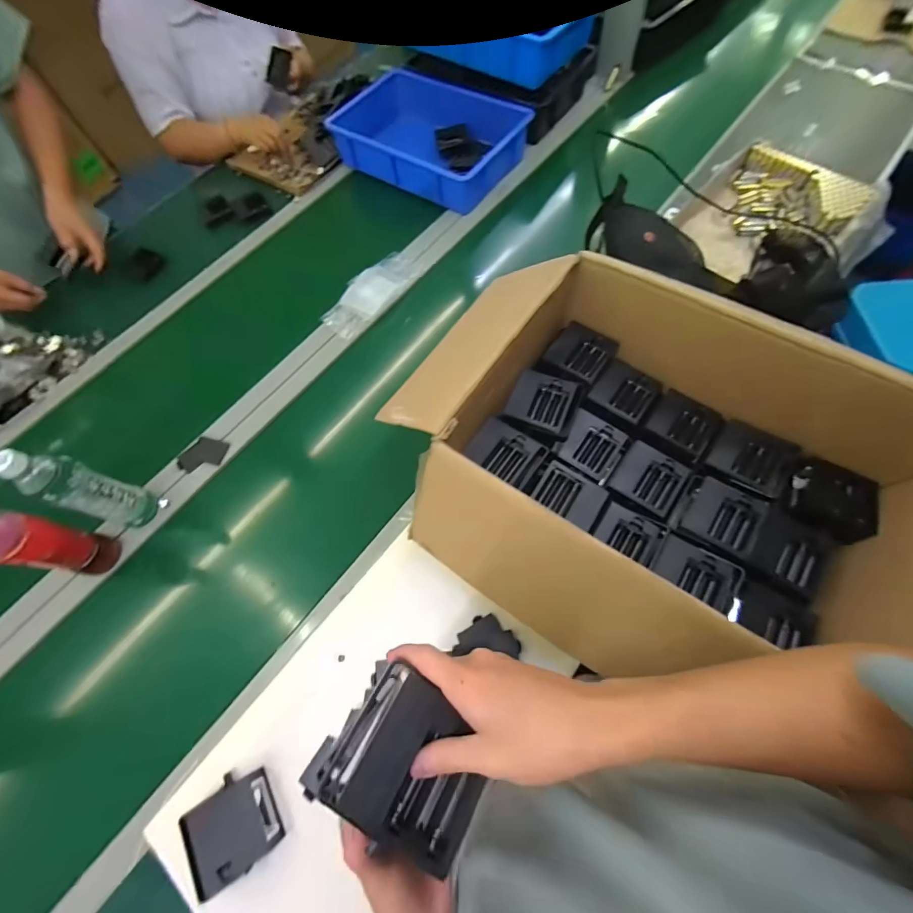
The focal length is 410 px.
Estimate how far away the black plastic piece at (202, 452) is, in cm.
71.9
